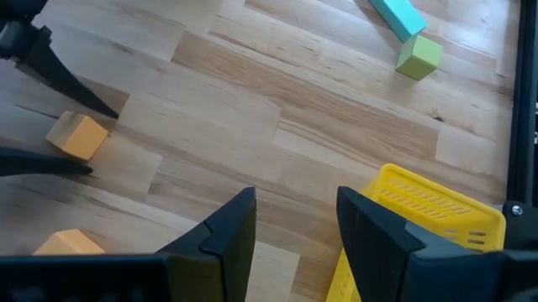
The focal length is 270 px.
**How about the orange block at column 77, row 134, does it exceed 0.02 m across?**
yes

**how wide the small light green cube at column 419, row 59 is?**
0.041 m

